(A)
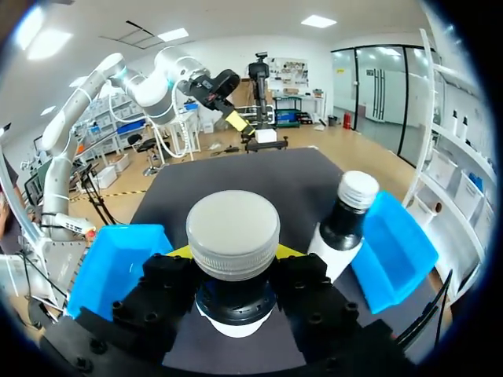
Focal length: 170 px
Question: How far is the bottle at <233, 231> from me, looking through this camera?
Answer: 7.0 centimetres

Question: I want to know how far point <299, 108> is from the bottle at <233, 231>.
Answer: 461.3 centimetres

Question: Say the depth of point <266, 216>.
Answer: 7.7 centimetres

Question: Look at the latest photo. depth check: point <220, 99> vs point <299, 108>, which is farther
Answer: point <299, 108>

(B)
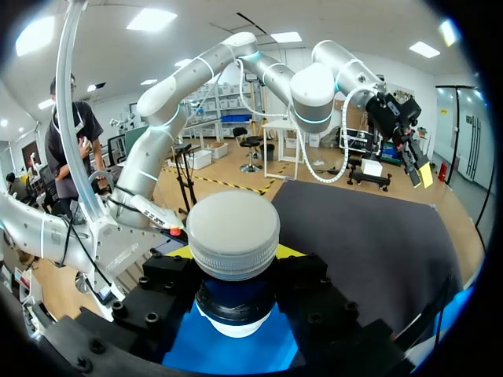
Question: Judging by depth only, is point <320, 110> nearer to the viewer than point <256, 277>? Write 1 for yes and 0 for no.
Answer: 0

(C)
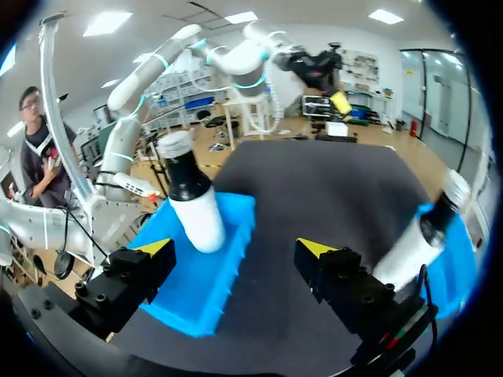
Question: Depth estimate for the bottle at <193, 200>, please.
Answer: 19.4 centimetres

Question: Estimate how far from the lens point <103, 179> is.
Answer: 39.4 centimetres

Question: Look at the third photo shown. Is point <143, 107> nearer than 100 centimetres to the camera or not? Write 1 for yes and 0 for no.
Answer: 1

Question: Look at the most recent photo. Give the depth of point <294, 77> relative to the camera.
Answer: 327.2 centimetres

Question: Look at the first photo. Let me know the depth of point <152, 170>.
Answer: 232.1 centimetres

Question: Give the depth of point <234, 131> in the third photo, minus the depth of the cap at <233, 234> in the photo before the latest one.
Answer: 268.4 centimetres

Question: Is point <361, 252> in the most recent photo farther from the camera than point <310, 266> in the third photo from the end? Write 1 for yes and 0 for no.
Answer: 1

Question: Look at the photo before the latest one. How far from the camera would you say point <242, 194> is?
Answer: 8.6 centimetres

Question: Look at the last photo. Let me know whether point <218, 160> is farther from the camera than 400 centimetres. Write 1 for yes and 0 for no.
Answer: 0

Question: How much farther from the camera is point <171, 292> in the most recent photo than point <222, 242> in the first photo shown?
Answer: 14.4 centimetres

